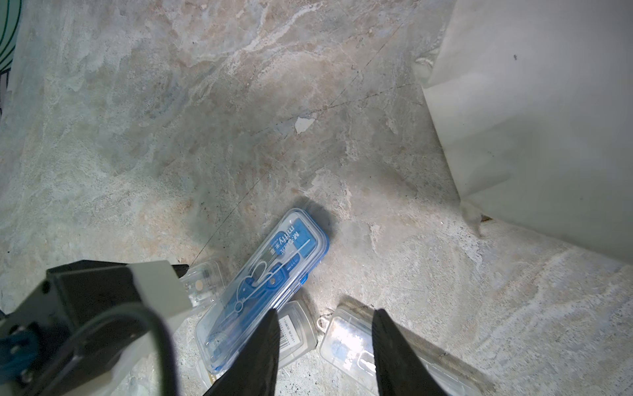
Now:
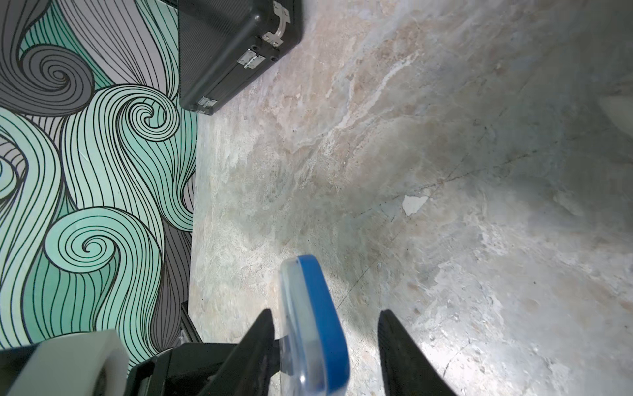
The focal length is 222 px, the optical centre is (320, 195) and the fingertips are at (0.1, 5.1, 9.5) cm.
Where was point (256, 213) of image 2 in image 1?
[128, 130]
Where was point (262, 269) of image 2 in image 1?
[129, 196]
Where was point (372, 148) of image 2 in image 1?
[275, 74]
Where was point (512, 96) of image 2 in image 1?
[374, 53]
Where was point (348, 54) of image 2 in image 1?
out of view
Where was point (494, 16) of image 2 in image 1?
out of view
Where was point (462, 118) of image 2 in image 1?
[345, 62]
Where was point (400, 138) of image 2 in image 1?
[300, 69]
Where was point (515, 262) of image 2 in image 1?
[362, 165]
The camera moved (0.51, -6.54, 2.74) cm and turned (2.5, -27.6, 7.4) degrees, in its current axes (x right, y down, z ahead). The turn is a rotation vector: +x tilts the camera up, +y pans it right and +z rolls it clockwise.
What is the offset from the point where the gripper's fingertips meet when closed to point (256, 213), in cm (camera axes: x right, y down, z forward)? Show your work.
In image 1: (128, 130)
Lens distortion: small, but non-square pixels can throw off triangulation
Depth by eye: about 34.1 cm
Right of the camera: about -9.8 cm
Down from the camera: about 2.5 cm
Offset = (right, down, depth) - fingertips = (-9.8, 2.5, 34.1) - (0.1, 5.1, 9.5) = (-9.9, -2.6, 24.6) cm
Would closing now pinch that exact spot? no
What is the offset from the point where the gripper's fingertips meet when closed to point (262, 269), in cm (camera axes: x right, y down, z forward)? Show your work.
In image 1: (129, 196)
Lens distortion: small, but non-square pixels can throw off triangulation
Depth by eye: about 32.6 cm
Right of the camera: about -8.5 cm
Down from the camera: about 10.1 cm
Offset = (right, down, depth) - fingertips = (-8.5, 10.1, 32.6) - (0.1, 5.1, 9.5) = (-8.6, 5.0, 23.1) cm
Would closing now pinch that exact spot? no
